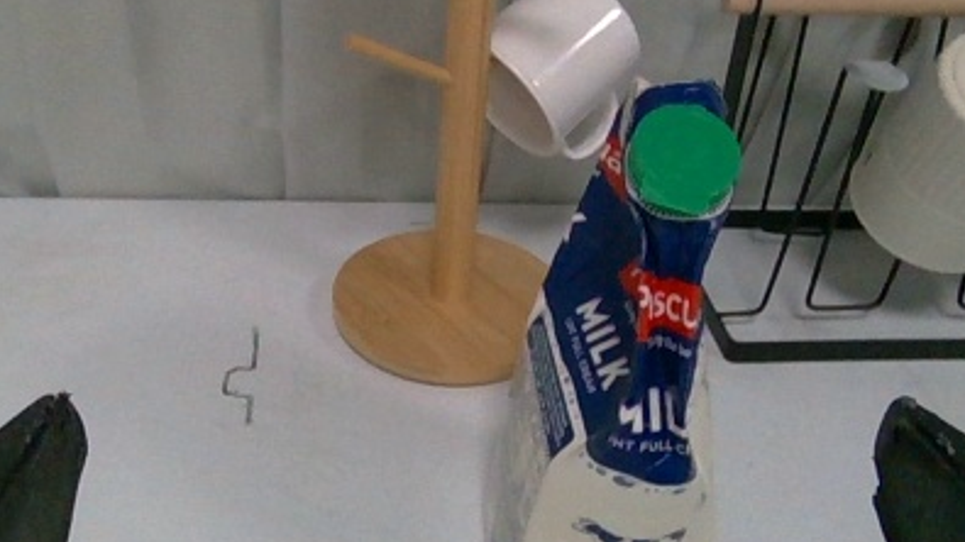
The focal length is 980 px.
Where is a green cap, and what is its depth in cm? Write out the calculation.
Pixel: (682, 159)
Edges: (629, 159), (739, 159)
Size in pixels = 739 - 629 = 110 px
Actual size ≈ 2.9 cm
Depth = focal length × actual size / size in pixels = 980 × 2.9 / 110 = 25.8 cm
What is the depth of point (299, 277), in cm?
55.8
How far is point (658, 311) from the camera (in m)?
0.279
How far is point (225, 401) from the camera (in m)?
0.472
